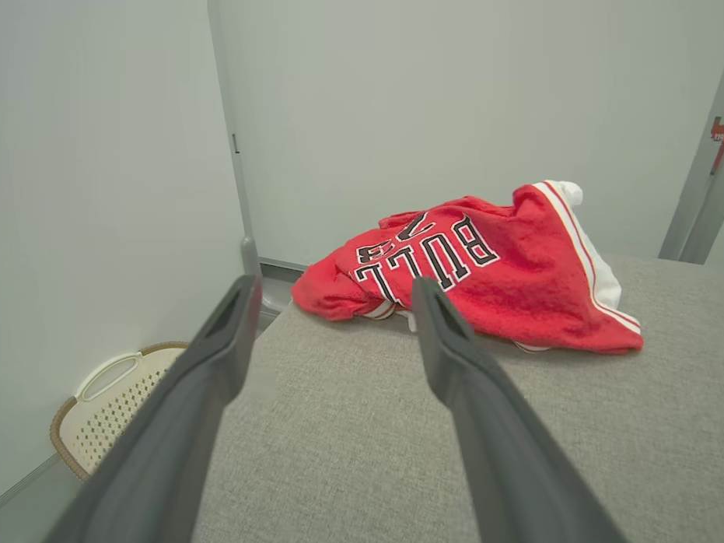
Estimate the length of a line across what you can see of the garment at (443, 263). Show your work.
True size ≈ 27.1 cm
Endpoints: (319, 261), (609, 267)
Apparent size = sqrt((609 - 319)^2 + (267 - 261)^2) = 290 px
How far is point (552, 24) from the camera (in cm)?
61.5
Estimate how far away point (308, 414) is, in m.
0.28
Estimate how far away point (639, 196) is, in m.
0.67
